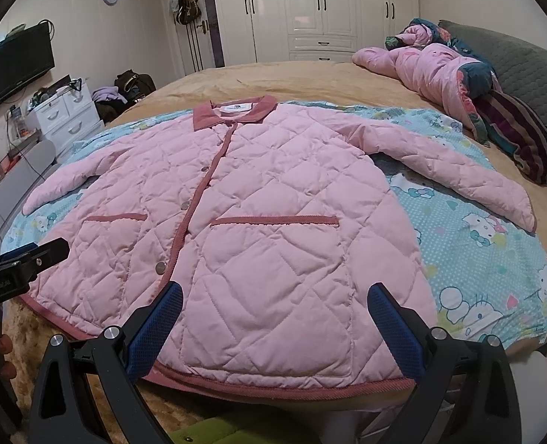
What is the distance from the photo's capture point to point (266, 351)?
157 mm

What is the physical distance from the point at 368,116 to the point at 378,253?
19.13 inches

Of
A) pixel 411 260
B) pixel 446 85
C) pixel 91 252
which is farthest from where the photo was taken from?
pixel 446 85

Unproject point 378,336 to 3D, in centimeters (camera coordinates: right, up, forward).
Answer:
(8.5, -9.4, 15.4)

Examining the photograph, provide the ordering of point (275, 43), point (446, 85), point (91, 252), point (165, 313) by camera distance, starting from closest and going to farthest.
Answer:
point (165, 313)
point (91, 252)
point (446, 85)
point (275, 43)

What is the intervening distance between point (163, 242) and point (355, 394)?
0.25m

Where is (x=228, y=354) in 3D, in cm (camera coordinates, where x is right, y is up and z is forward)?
(-3.6, -10.7, 15.9)

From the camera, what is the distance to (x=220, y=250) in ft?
0.74

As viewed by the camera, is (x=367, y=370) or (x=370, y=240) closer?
(x=367, y=370)

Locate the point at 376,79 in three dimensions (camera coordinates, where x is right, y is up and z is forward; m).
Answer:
(0.562, 0.777, 0.973)

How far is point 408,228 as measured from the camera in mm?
217

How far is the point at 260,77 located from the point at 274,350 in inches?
47.94

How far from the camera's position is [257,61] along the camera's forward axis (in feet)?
7.29

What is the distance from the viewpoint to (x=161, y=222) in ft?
0.89

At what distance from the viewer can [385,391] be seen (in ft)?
0.43

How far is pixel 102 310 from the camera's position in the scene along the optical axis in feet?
0.62

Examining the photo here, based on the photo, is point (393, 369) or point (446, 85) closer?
point (393, 369)

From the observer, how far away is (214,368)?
0.16m

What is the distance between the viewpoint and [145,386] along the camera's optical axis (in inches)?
6.20

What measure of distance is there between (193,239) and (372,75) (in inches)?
54.04

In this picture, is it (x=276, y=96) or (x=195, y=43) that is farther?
(x=195, y=43)

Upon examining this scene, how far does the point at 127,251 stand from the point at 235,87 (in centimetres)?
87.2

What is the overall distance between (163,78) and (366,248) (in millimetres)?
3528
